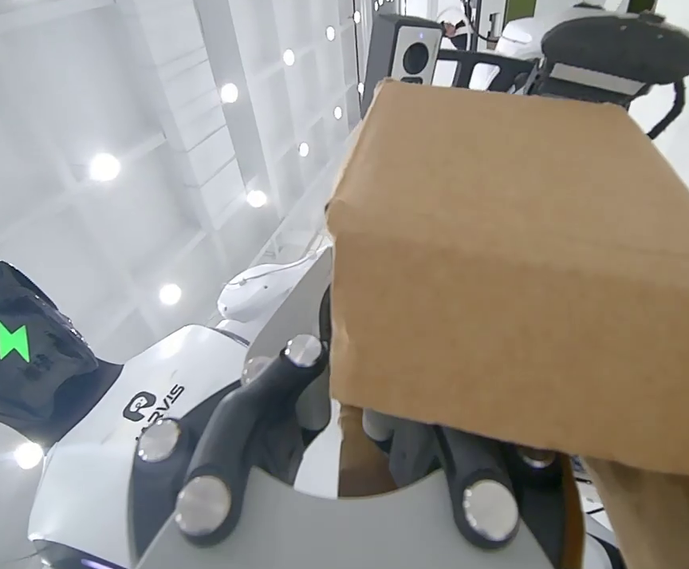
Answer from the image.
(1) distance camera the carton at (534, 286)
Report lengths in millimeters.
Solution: approx. 63 millimeters
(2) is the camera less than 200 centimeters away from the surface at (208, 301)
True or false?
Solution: false
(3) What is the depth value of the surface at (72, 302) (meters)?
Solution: approx. 3.412 meters
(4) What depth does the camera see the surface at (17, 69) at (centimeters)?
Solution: approx. 273.7 centimeters
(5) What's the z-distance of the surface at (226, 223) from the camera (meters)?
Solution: approx. 4.823 meters
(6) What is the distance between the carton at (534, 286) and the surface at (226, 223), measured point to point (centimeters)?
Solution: approx. 508.2 centimeters
